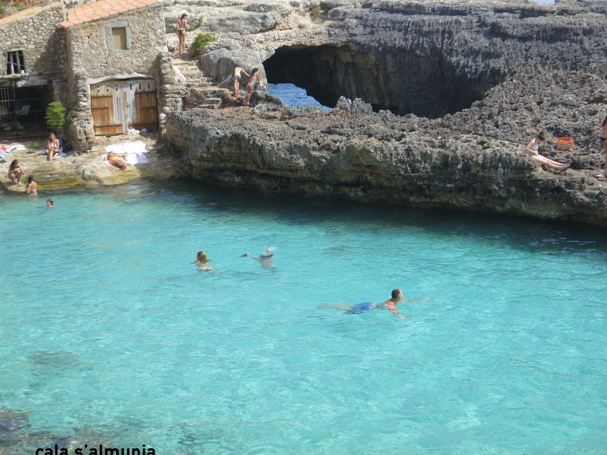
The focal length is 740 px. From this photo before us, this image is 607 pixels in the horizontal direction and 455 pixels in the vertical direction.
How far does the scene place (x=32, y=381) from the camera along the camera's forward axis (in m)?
13.9

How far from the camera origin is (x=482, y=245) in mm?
19889

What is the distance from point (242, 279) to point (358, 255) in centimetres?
325

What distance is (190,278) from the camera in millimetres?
18708

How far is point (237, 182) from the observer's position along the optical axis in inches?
996

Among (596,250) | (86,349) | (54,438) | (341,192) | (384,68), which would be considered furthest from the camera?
(384,68)

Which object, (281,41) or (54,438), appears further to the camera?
(281,41)

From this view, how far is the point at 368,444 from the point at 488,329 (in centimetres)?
488

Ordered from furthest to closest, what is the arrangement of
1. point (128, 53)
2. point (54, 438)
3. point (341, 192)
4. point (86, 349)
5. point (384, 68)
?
point (384, 68) → point (128, 53) → point (341, 192) → point (86, 349) → point (54, 438)

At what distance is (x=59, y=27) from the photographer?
28263 millimetres

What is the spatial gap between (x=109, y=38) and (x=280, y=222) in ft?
35.6

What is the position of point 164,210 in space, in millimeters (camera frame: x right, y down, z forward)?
(-4407, -536, 23578)

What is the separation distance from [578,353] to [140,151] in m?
18.3

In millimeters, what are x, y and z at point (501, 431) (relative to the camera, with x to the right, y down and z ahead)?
(3283, 3394, 12266)

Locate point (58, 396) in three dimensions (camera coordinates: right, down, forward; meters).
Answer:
(-4.46, 3.06, 13.50)

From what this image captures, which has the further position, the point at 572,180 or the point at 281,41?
the point at 281,41

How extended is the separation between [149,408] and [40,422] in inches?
71.2

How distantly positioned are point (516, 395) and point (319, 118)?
1421cm

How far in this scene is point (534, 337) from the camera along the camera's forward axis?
15.3 meters

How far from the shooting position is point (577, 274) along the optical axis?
17.9m

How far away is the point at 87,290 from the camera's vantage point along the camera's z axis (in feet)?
59.2

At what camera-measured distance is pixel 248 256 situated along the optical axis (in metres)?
19.7

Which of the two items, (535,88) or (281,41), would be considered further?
(281,41)
